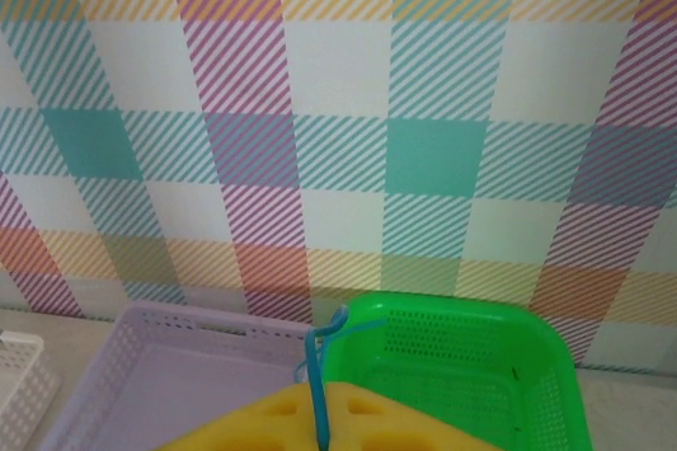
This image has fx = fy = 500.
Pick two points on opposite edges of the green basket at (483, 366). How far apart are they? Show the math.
Real span ≈ 27.6 cm
Opposite edges: (352, 302), (590, 441)
Apparent span = sqrt((590 - 352)^2 + (441 - 302)^2) = 276 px
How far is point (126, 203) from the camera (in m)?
0.576
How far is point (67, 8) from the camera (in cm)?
42.5
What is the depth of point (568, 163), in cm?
45.2
